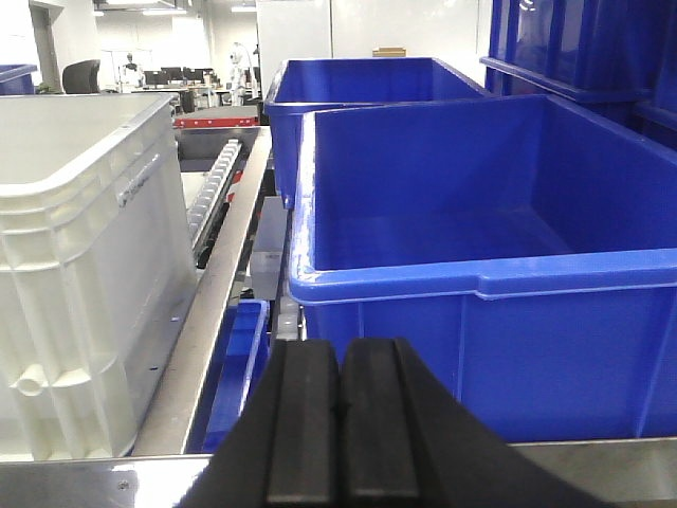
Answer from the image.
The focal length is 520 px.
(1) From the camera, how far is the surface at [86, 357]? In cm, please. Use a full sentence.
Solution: The surface at [86, 357] sits 35.1 centimeters from the camera.
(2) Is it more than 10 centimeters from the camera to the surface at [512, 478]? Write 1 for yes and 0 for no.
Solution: 0
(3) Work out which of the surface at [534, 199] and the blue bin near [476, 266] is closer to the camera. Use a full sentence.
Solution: Depth-wise, of the surface at [534, 199] and the blue bin near [476, 266], the nearer is the blue bin near [476, 266].
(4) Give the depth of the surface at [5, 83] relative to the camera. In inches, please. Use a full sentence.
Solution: The distance from the camera to the surface at [5, 83] is 35.9 inches.
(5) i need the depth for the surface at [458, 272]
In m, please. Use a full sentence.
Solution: The surface at [458, 272] appears at a camera distance of 0.316 meters.
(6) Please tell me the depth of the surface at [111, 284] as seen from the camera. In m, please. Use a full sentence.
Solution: The surface at [111, 284] lies at roughly 0.385 meters from the camera.
